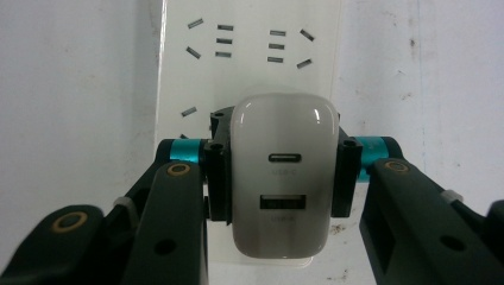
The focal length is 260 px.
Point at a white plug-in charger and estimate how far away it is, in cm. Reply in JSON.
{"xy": [284, 124], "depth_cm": 8.2}
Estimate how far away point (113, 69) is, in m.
0.152
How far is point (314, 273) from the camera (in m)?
0.168
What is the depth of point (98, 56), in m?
0.151
